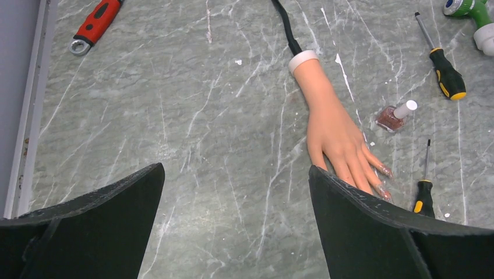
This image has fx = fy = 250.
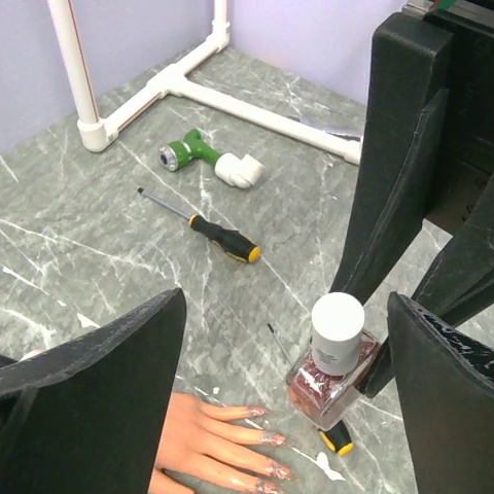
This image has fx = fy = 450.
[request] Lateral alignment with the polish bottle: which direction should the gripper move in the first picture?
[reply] right
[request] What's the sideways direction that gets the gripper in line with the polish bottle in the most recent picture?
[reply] right
